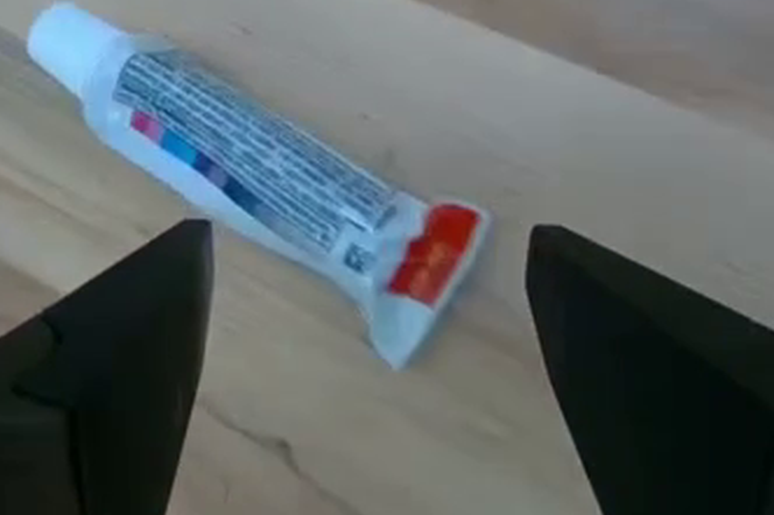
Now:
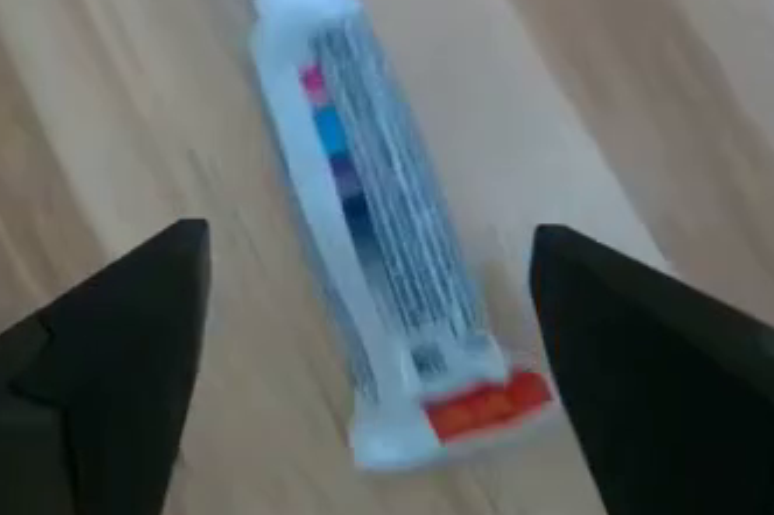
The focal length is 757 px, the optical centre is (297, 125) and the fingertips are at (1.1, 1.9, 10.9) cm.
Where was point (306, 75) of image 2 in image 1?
[134, 122]
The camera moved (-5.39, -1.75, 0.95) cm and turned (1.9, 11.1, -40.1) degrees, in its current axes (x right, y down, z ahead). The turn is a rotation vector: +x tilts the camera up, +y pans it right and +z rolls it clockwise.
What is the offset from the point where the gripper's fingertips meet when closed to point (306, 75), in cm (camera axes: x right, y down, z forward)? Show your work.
Same point in image 1: (134, 122)
Lens distortion: small
Without the rotation = (134, 122) rotated by (-1.9, -11.1, 40.1) degrees = (20, -16)
Parallax in x = 20 − 306 = -286 px
Pixels from centre = 20 − 297 = -277 px
Depth = (focal length × move right − pixels from centre × move ahead) / parallax = (757 × (-5.39) − (-277) × 0.95) / (-286) = (-4080.23 − (-263.15)) / (-286) = -3817.08 / (-286) = 13.3 cm
Right of the camera = (x − centre x) × depth / focal length = (306 − 297) × 13.3 / 757 = 0.2 cm
Down from the camera = (y − centre y) × depth / focal length = (75 − 125) × 13.3 / 757 = -0.9 cm
Offset = (right, down, depth) − fingertips = (0.2, -0.9, 13.3) − (1.1, 1.9, 10.9) = (-0.9, -2.8, 2.4) cm
If I closed now, would that point be between the fingertips? no
